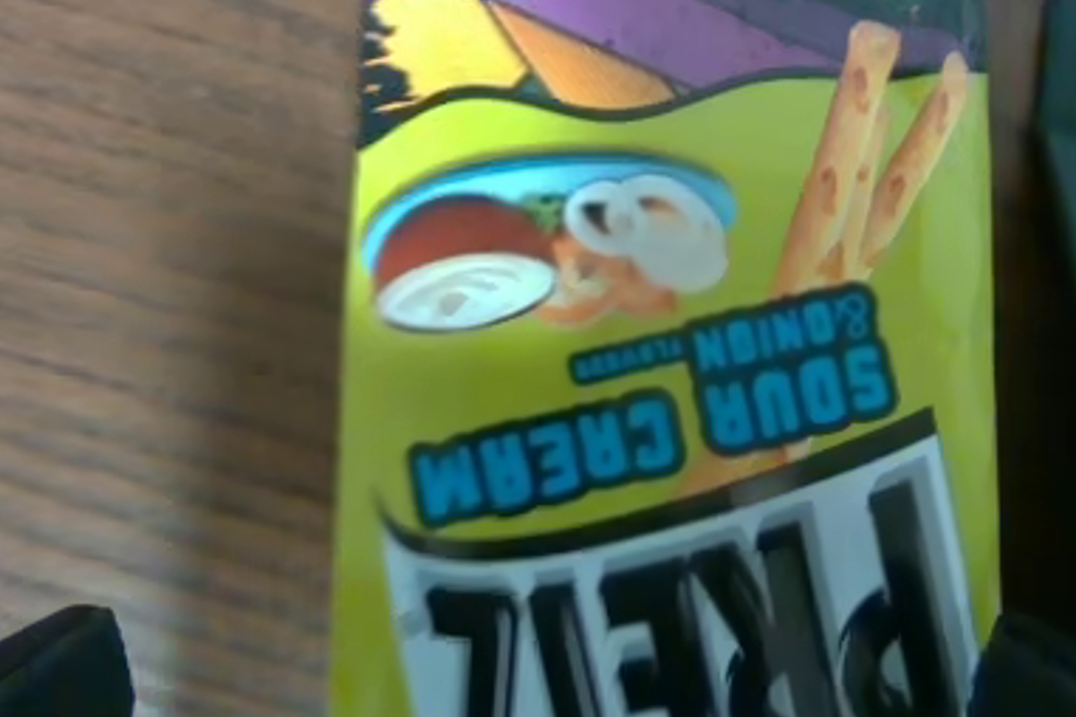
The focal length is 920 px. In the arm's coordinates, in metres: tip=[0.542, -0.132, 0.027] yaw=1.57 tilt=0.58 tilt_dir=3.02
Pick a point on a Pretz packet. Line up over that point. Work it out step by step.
Pretz packet: at (670, 594)
Where the gripper would land: (534, 662)
Error right in the image ~ 0.014 m
Error up in the image ~ 0.007 m
Image right, in the arm's axes = (cos(yaw), sin(yaw)) = (cos(1.57), sin(1.57)) = (0.001, 1.000)
Image up, in the arm's axes = (-sin(yaw), cos(yaw)) = (-1.000, 0.001)
Move = error right * image right + error up * image up = 0.014 * (0.001, 1.000) + 0.007 * (-1.000, 0.001) = (-0.007, 0.014) m
Target = tip + move = (0.542, -0.132) + (-0.007, 0.014) = (0.535, -0.118) m
Length of the move = sqrt((-0.007)**2 + 0.014**2) = 0.016 m
Lined up before the move (within 0.02 m)? 0.016 < 0.02, so yes
